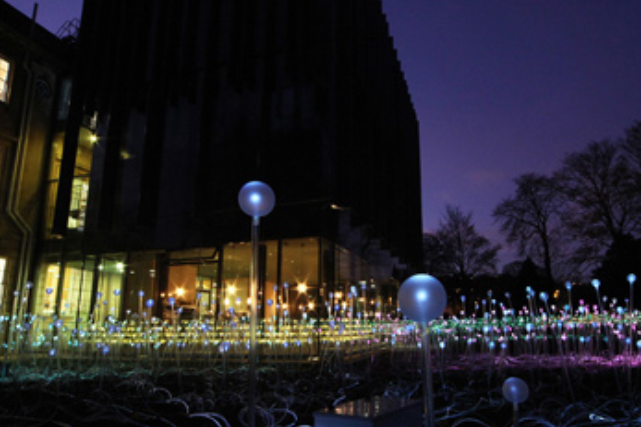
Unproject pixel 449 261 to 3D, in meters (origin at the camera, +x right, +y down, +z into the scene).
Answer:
(8.30, 3.10, 25.84)

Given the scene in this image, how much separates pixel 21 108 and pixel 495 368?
14.1 m

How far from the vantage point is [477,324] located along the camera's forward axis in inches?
299

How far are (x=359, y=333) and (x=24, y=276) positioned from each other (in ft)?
32.8

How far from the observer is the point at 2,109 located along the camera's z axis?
12.9m

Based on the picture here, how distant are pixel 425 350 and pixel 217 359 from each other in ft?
28.9

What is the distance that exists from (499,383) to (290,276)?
5.73 m

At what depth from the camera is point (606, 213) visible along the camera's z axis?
1608 cm

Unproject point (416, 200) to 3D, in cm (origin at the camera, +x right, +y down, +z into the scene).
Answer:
(434, -51, 1845)

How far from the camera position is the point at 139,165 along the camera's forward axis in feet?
39.0

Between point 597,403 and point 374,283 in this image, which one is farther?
point 374,283

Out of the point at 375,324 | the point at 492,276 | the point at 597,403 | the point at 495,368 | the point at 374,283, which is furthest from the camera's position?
the point at 492,276

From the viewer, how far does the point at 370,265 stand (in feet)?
42.6

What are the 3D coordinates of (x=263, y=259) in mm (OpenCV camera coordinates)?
(-1250, 1109, 9886)

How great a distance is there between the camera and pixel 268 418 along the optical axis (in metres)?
3.49

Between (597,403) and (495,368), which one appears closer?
(597,403)

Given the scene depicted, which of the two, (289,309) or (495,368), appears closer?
(495,368)

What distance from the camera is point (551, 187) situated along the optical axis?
1853 centimetres

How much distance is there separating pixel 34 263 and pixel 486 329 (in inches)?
489

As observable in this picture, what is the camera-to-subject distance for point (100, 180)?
12.6 metres

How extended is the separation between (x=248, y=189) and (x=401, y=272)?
604 inches

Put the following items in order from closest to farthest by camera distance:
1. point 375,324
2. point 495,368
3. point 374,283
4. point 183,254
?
point 495,368 → point 375,324 → point 183,254 → point 374,283

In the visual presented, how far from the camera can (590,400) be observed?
3714mm
